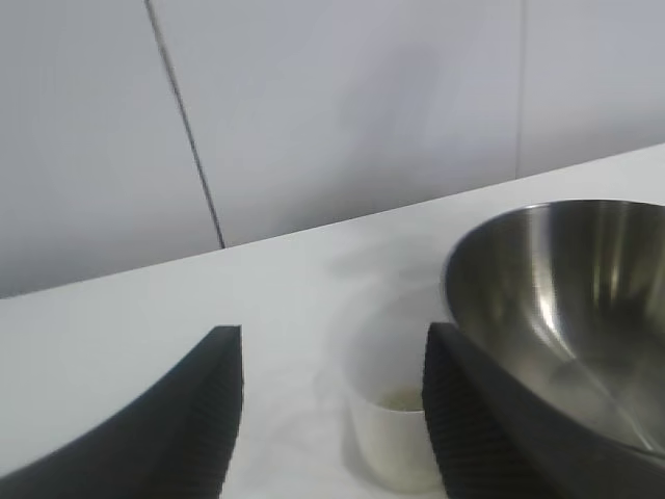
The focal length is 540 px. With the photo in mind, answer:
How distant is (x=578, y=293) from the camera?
387mm

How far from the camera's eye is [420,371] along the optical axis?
0.369m

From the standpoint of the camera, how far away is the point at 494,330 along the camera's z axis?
1.200ft

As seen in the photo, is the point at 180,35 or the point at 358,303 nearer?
the point at 358,303

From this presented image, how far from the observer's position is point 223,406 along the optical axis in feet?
0.343

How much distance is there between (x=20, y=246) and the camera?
57.7cm

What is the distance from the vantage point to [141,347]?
41.7 centimetres

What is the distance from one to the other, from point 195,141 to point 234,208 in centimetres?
9.0

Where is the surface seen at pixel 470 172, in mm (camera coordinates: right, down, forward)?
(172, -82, 705)

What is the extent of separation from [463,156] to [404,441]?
18.59 inches

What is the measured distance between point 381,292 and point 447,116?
30.2cm

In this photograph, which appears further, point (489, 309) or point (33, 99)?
point (33, 99)

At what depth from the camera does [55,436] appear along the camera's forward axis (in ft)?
1.147

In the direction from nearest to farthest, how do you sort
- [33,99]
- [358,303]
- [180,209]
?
[358,303] < [33,99] < [180,209]

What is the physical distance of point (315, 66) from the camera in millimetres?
580

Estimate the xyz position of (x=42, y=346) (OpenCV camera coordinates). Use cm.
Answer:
(-23.7, 8.9, 43.1)

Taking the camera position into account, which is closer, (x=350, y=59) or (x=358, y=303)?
(x=358, y=303)

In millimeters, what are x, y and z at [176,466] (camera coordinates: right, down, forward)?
(-23, 32, 75)

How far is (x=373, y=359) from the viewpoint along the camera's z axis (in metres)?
0.383

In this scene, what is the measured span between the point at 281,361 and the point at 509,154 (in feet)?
1.515

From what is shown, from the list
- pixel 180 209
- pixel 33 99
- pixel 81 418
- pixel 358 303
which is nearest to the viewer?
pixel 81 418

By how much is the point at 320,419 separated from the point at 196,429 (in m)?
0.269

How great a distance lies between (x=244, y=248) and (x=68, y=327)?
0.167 m
